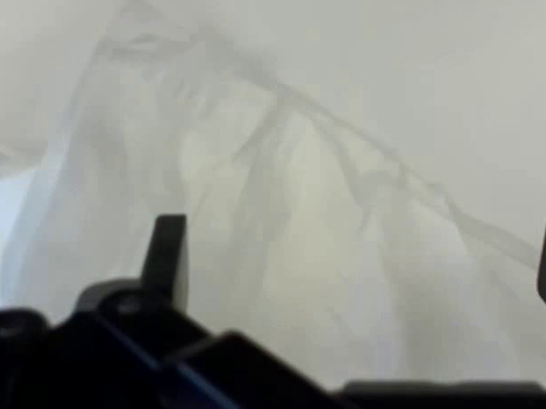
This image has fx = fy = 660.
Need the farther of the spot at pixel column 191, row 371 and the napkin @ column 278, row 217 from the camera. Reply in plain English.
The napkin @ column 278, row 217 lies farther out.
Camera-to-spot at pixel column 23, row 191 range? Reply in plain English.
It's about 245 millimeters away.
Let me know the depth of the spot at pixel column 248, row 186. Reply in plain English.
I'd say 240 millimeters.
